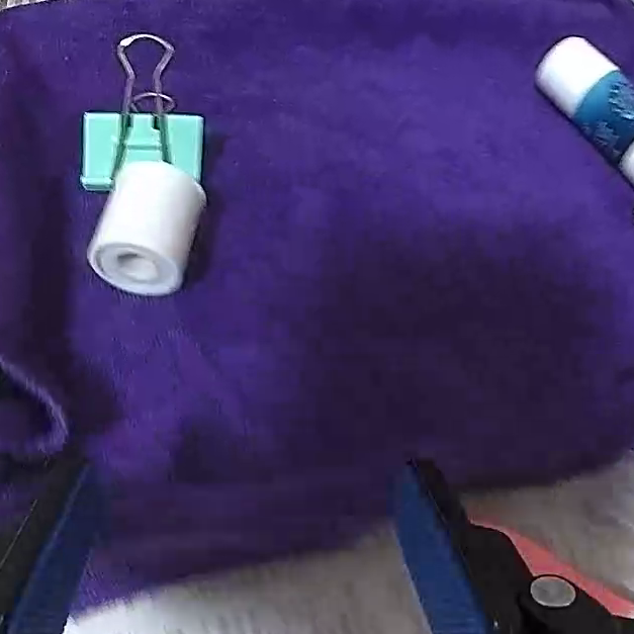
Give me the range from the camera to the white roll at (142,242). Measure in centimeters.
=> Depth: 17.4 centimeters.
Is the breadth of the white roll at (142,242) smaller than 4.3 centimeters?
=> yes
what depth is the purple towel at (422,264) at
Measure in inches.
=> That's 8.3 inches.
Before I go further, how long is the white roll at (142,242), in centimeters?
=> 4.1 centimeters or so.
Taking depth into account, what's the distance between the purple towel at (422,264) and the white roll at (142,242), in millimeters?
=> About 98 millimeters, straight-line.
